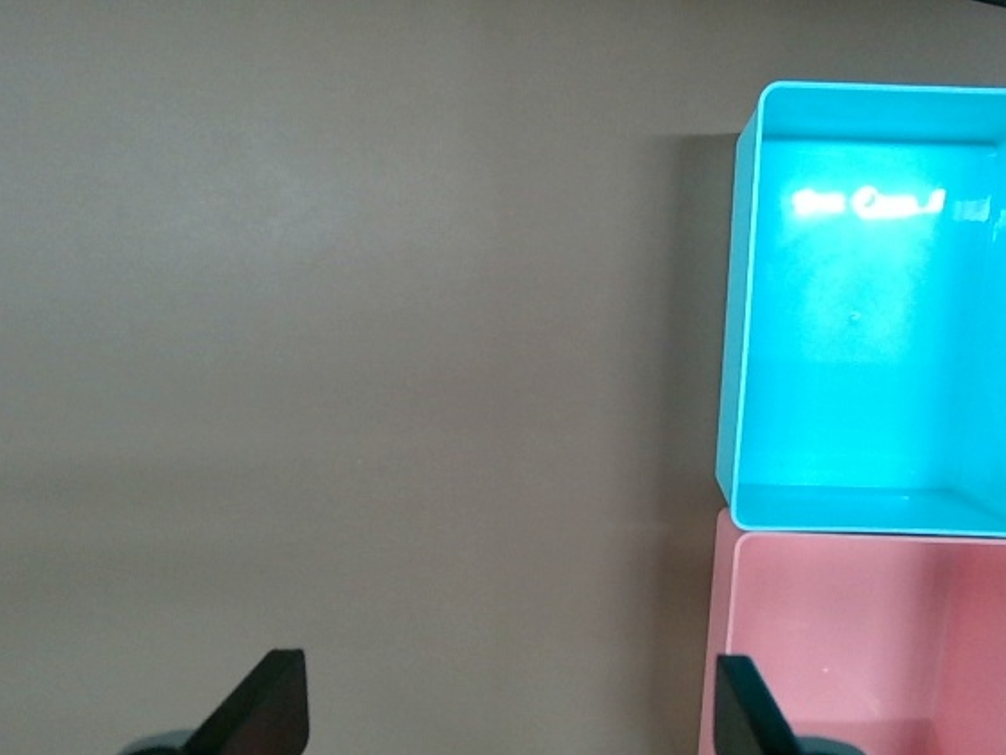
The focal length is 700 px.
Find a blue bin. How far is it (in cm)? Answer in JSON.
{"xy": [908, 232], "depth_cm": 58.9}
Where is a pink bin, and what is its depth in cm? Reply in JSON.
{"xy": [888, 642], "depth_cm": 64.1}
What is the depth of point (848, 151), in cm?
58.0
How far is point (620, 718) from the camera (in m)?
0.66
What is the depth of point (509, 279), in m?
0.59
